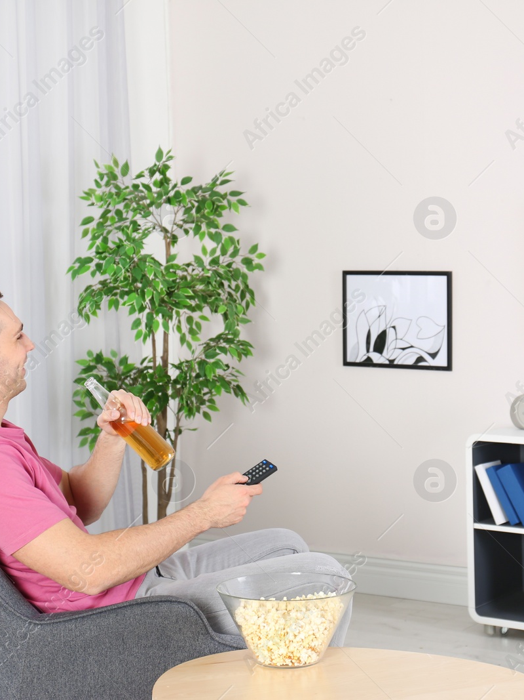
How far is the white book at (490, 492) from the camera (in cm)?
310.2
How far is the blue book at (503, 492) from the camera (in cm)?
311.5
